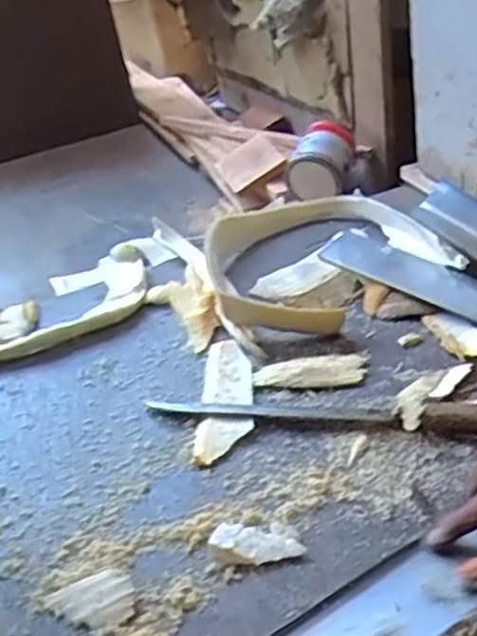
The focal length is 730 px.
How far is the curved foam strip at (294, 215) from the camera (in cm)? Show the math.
Edges: (219, 303), (464, 257)
Real span ~ 35.9 cm
Apparent span = sqrt((464 - 219)**2 + (303 - 257)**2) = 249 px
Distance from the camera = focal length * real span / apparent span = 730 * 35.9 / 249 = 105.2 cm
